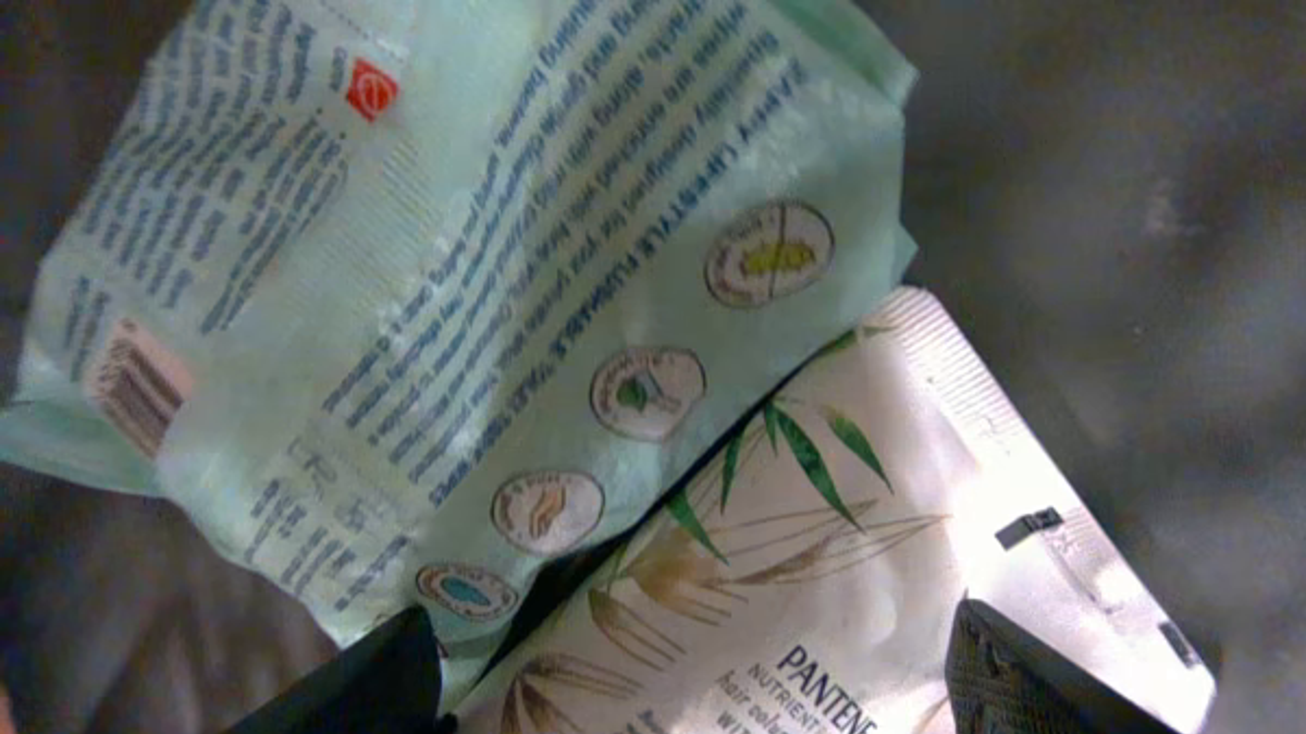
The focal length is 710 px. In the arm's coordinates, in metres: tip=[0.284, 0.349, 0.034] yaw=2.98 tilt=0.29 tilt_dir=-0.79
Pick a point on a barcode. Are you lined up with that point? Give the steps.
Barcode: pixel (138, 390)
Where the gripper would land: (692, 643)
Gap right in the picture ≈ -0.068 m
Gap up in the picture ≈ 0.033 m
Picture right, in the arm's axes = (cos(yaw), sin(yaw)) = (cos(2.98), sin(2.98)) = (-0.987, 0.161)
Picture up, in the arm's axes = (-sin(yaw), cos(yaw)) = (-0.161, -0.987)
Move = gap right × picture right + gap up × picture up = -0.068 × (-0.987, 0.161) + 0.033 × (-0.161, -0.987) = (0.062, -0.044) m
Goal = tip + move = (0.284, 0.349) + (0.062, -0.044) = (0.346, 0.305) m
Length of the move = √(0.062² + (-0.044)²) = 0.076 m
Lined up (within 0.02 m)? 0.076 ≥ 0.02, so no
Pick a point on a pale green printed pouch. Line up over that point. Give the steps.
Pale green printed pouch: pixel (475, 231)
Where the gripper would land: (692, 643)
Gap right in the picture ≈ -0.019 m
Gap up in the picture ≈ 0.054 m
Picture right, in the arm's axes = (cos(yaw), sin(yaw)) = (cos(2.98), sin(2.98)) = (-0.987, 0.161)
Picture up, in the arm's axes = (-sin(yaw), cos(yaw)) = (-0.161, -0.987)
Move = gap right × picture right + gap up × picture up = -0.019 × (-0.987, 0.161) + 0.054 × (-0.161, -0.987) = (0.010, -0.056) m
Goal = tip + move = (0.284, 0.349) + (0.010, -0.056) = (0.294, 0.293) m
Length of the move = √(0.010² + (-0.056)²) = 0.057 m
Already lined up (within 0.02 m)? 0.057 ≥ 0.02, so no
